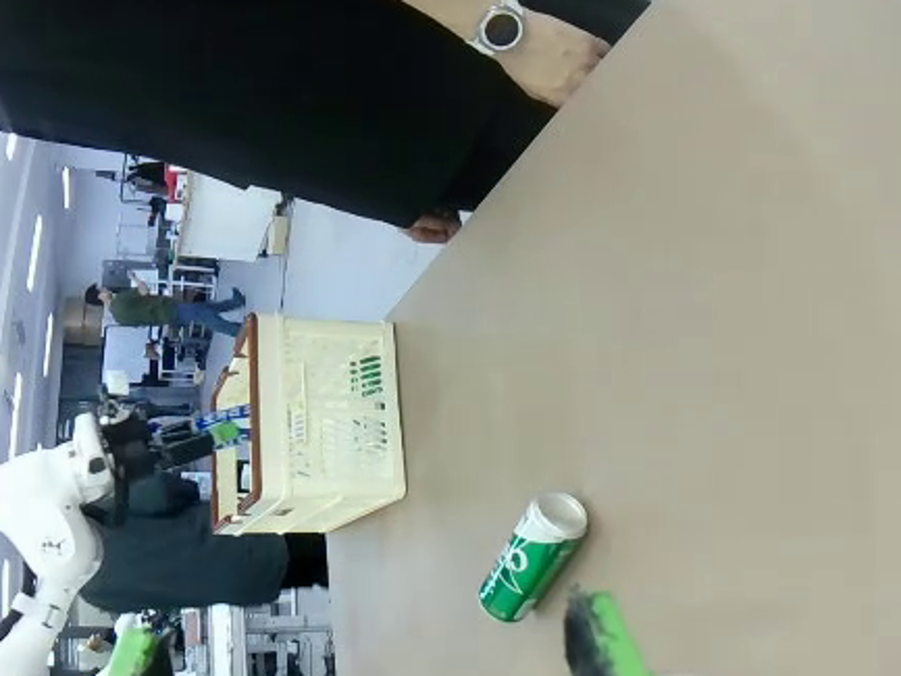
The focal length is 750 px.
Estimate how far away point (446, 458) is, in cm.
87.5
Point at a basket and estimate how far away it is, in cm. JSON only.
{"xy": [317, 381], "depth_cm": 97.6}
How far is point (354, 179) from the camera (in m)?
0.797
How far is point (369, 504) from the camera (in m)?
1.014
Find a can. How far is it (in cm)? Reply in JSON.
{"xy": [552, 527], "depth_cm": 58.5}
